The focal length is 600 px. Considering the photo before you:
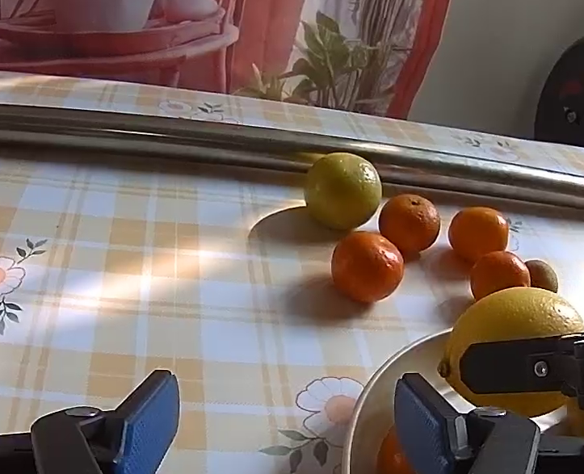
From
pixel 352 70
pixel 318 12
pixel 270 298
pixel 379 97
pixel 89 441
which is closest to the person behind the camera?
pixel 89 441

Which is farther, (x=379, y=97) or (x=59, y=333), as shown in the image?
(x=379, y=97)

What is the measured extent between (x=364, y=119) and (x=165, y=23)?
0.318 meters

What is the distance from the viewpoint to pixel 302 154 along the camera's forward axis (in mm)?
403

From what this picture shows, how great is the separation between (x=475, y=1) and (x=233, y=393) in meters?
1.440

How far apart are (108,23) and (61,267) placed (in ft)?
1.483

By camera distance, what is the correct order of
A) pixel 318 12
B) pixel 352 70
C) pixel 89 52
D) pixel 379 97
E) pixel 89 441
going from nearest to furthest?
pixel 89 441, pixel 89 52, pixel 318 12, pixel 352 70, pixel 379 97

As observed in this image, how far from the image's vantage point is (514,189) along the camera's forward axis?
17.46 inches

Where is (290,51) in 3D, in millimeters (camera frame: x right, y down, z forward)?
(-2, -284, 896)

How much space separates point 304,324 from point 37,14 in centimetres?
49.7

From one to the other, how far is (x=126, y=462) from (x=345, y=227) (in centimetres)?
28.0

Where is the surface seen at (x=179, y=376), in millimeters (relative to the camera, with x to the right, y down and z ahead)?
(-48, 60, 252)

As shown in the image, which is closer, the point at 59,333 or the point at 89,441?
the point at 89,441

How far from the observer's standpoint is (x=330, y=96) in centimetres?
100.6

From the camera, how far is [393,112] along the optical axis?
1159 millimetres

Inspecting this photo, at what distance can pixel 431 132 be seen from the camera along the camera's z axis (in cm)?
55.0

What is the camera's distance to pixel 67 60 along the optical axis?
64.2cm

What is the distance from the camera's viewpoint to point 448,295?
341mm

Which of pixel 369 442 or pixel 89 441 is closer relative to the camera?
pixel 89 441

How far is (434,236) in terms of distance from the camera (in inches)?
14.17

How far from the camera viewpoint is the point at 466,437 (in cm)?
9.8

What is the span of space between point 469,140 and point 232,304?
34.8 cm

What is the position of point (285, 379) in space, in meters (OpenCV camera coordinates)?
(-0.003, 0.063, 0.263)
